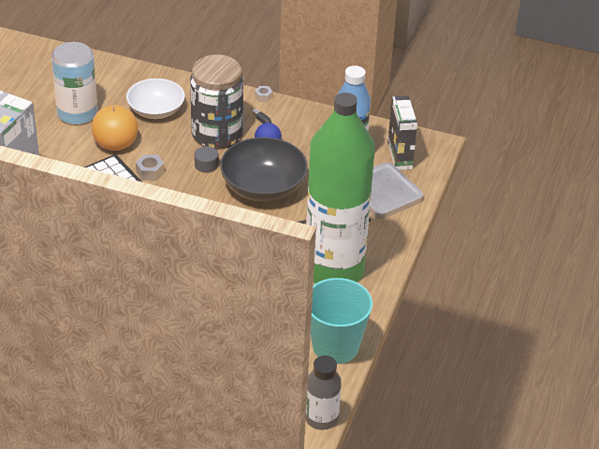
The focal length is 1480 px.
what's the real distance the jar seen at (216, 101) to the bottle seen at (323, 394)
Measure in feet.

A string stretched from the jar seen at (216, 101) to the bottle seen at (323, 394) would measure 1.9 feet.

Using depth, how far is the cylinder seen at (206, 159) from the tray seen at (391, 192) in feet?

The distance separating the cylinder seen at (206, 159) and the tray seen at (391, 192) is roughly 1.0 feet.

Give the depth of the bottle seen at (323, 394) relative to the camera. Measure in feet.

The bottle seen at (323, 394) appears at a camera distance of 6.2 feet.

